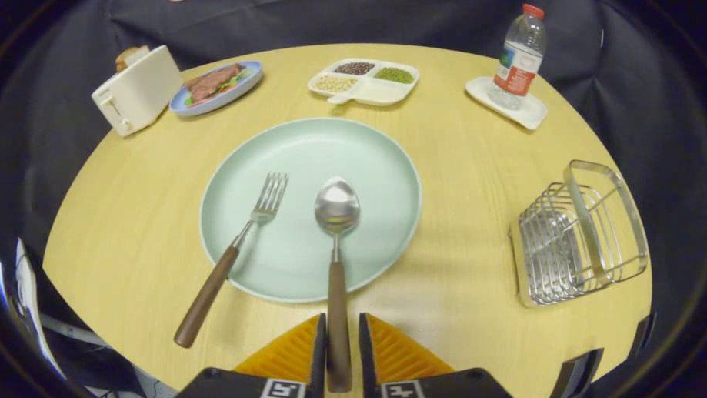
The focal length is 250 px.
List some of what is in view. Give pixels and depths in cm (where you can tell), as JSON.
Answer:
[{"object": "water bottle", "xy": [521, 56]}, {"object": "toaster", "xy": [136, 89]}, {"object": "spoon", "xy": [336, 265], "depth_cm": 18.0}, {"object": "round wooden table", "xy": [468, 155], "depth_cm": 27.1}, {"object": "wire cutlery holder", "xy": [580, 233]}, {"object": "pale green plate", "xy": [375, 155], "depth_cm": 25.5}]

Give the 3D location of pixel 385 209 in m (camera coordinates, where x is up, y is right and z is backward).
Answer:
(-0.010, 0.029, -0.223)

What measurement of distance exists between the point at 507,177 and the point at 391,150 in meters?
0.145

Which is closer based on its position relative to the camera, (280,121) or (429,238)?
(429,238)

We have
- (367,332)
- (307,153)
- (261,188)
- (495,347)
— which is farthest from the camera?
(307,153)

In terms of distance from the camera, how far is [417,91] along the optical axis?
357mm

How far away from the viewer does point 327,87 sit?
0.345m

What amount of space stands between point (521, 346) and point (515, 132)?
1.049 ft

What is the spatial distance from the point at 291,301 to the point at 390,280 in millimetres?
82

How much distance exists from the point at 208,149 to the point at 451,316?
14.54 inches

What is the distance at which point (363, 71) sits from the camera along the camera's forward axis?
14.98 inches

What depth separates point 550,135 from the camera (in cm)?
30.4

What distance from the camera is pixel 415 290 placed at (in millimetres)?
186

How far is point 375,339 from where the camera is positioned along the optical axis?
107 mm

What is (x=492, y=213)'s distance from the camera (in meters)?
0.224

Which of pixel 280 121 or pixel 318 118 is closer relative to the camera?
pixel 318 118

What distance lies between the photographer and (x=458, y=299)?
17.7 cm

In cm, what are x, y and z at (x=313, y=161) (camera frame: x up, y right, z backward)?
(4.7, -4.3, -26.3)
